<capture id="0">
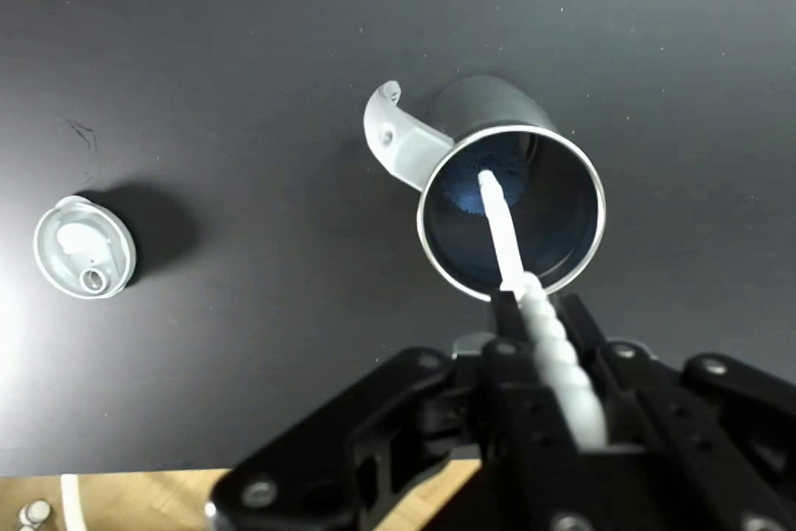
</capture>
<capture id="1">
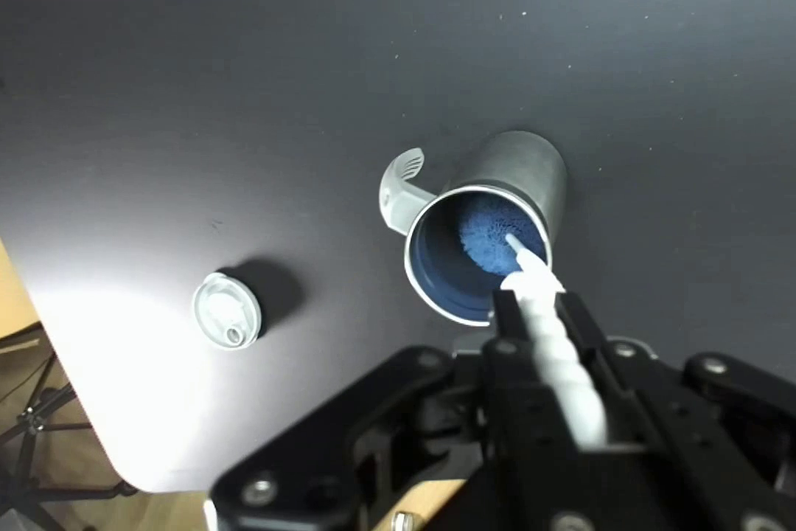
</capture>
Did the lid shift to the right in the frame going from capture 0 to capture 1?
Yes

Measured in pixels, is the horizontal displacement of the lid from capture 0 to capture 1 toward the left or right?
Right

